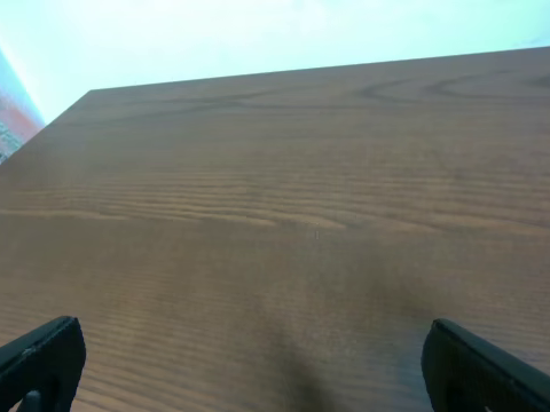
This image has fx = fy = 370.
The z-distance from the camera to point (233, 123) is 19.6 inches.
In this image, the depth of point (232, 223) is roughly 13.7 inches.
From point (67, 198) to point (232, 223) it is 8.8 inches.
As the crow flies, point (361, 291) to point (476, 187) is 5.9 inches.
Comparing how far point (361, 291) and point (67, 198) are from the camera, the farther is point (67, 198).
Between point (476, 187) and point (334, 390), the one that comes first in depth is point (334, 390).
